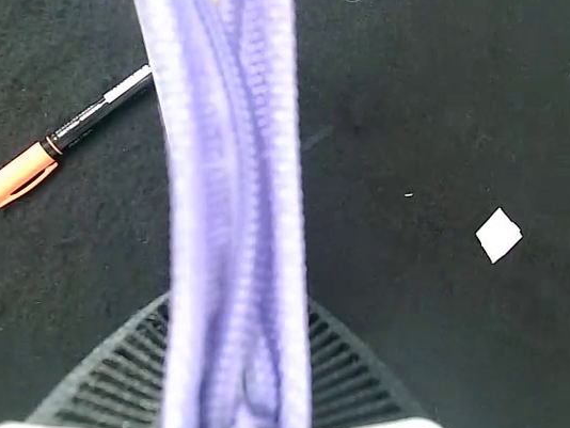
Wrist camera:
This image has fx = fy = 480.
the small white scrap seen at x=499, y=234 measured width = 2 cm
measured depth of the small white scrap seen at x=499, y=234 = 27 cm
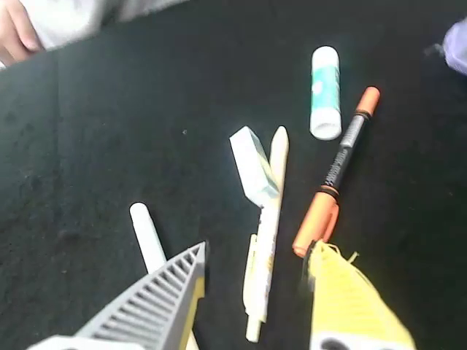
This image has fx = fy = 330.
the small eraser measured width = 2 cm
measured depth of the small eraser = 21 cm
